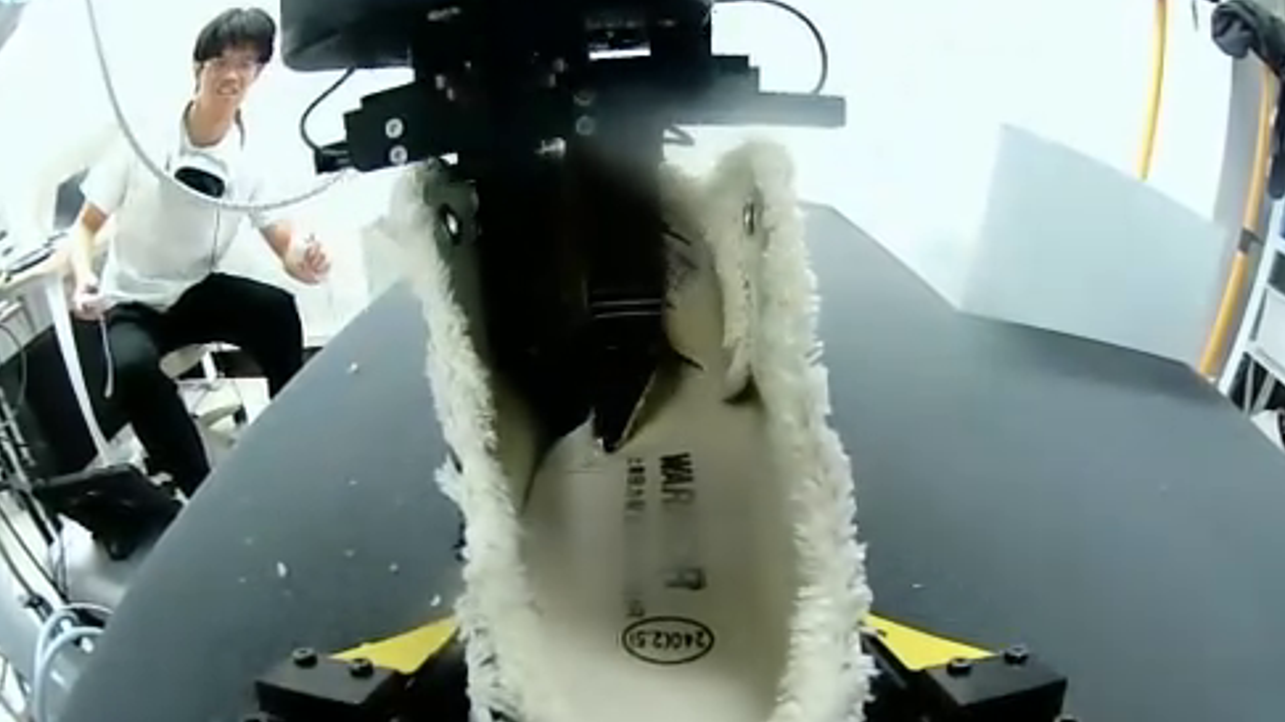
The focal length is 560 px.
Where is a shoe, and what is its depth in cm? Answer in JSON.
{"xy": [646, 477], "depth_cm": 14.3}
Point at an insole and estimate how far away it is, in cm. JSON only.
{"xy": [657, 540], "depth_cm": 12.8}
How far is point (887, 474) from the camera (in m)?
0.192
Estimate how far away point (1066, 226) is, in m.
0.304
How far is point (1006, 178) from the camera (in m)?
0.293
